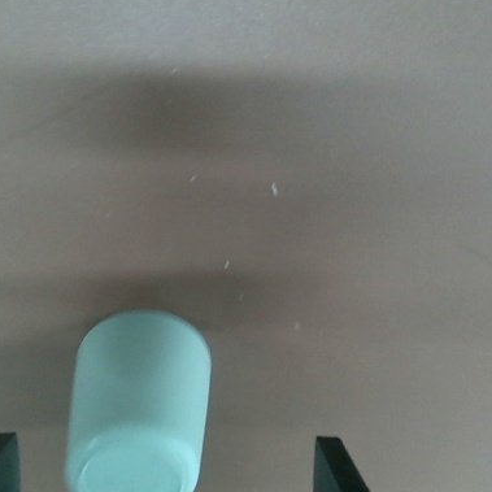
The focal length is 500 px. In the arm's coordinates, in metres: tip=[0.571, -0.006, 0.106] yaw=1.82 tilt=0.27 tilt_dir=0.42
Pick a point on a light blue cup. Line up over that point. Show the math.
Light blue cup: at (143, 364)
Spot straight below the gripper: (173, 301)
Offset right in the picture ≈ -0.014 m
Offset up in the picture ≈ -0.015 m
Picture right, in the arm's axes = (cos(yaw), sin(yaw)) = (cos(1.82), sin(1.82)) = (-0.247, 0.969)
Picture up, in the arm's axes = (-sin(yaw), cos(yaw)) = (-0.969, -0.247)
Move = offset right × picture right + offset up × picture up = -0.014 × (-0.247, 0.969) + (-0.015) × (-0.969, -0.247) = (0.018, -0.010) m
Target = tip + move = (0.571, -0.006) + (0.018, -0.010) = (0.589, -0.016) m
Length of the move = √(0.018² + (-0.010)²) = 0.021 m
Lined up to begin with (within 0.02 m)? 0.021 ≥ 0.02, so no
